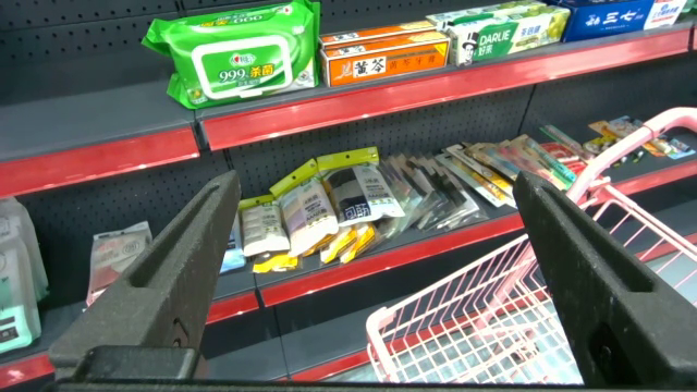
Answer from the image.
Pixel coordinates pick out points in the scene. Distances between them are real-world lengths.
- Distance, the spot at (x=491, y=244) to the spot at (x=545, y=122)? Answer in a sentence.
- The straight-line distance between the spot at (x=491, y=244) and the spot at (x=545, y=122) is 422 mm.
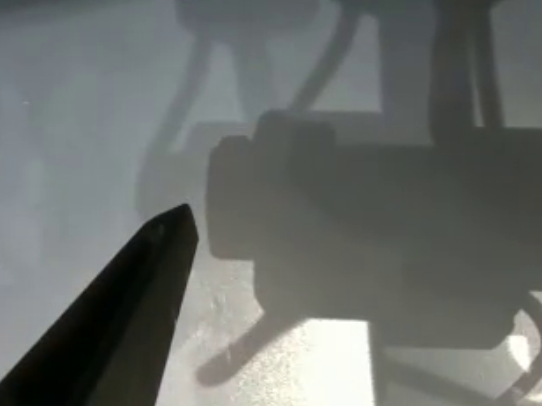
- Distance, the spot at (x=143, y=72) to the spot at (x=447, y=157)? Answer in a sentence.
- The straight-line distance between the spot at (x=143, y=72) and the spot at (x=447, y=157) is 84 mm.
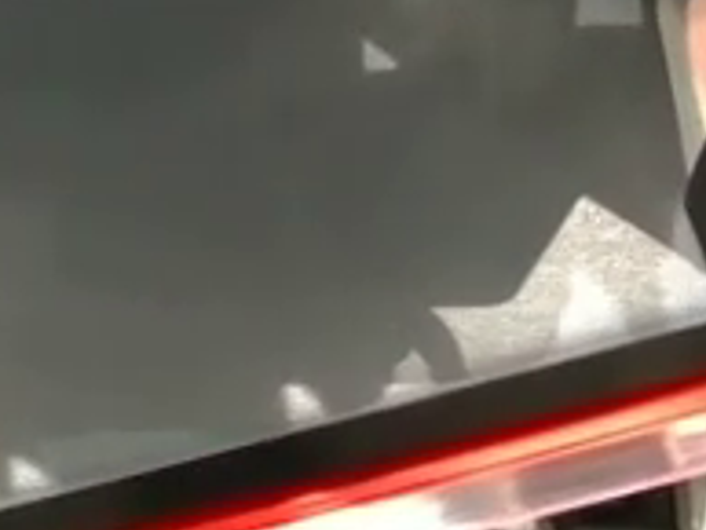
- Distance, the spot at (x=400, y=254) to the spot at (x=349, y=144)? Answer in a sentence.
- The straight-line distance between the spot at (x=400, y=254) and the spot at (x=349, y=144) is 15 mm.
